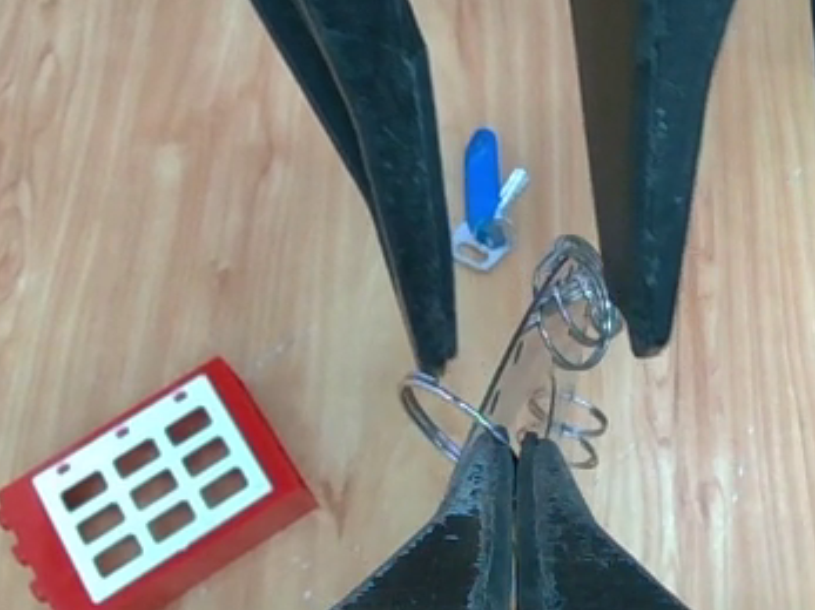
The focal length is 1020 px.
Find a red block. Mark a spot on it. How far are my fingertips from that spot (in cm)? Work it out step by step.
Where the fingertips would meet: at (515, 457), depth ≈ 14.9 cm
Red block: at (172, 491), depth ≈ 36.7 cm
Forward = object depth − fingertip depth = 36.7 − 14.9 = 21.8 cm
Right of the fingertips ≈ -12.6 cm
Down from the fingertips ≈ 3.8 cm
Distance = √(forward² + right² + down²) = √(21.8² + (-12.6)² + 3.8²) = 25.5 cm
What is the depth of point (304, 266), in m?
0.44
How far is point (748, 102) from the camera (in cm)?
46.2
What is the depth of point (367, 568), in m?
0.39
